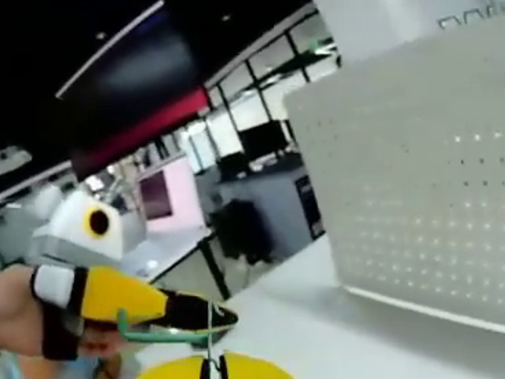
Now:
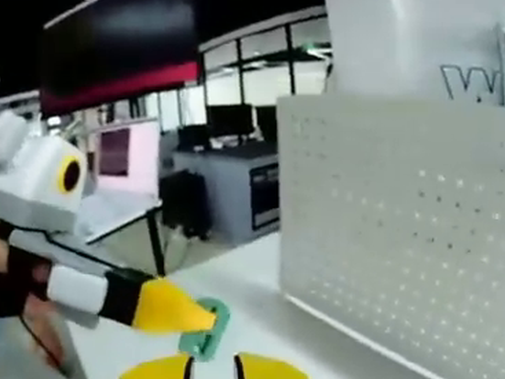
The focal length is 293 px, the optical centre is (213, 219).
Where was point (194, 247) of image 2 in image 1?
[256, 269]
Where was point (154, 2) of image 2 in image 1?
[147, 46]
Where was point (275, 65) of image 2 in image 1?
[290, 75]
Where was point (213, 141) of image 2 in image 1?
[253, 164]
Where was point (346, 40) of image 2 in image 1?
[343, 28]
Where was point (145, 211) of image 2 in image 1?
[196, 243]
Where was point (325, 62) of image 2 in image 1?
[333, 57]
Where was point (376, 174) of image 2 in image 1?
[393, 136]
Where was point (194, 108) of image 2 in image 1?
[226, 138]
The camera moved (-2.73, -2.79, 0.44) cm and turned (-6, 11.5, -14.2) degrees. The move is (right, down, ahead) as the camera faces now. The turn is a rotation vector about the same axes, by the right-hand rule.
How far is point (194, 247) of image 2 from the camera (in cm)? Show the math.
Match in image 1: (256, 269)
Lens distortion: small
Corrected for the turn = (256, 269) rotated by (6, -11.5, 14.2) degrees = (188, 240)
Shift in y = 240 - 247 = -7 px, too small to triangulate
Depth: about 272.7 cm
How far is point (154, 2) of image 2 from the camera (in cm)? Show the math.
Match in image 1: (147, 46)
Lens distortion: too large to triangulate
Depth: about 57.1 cm
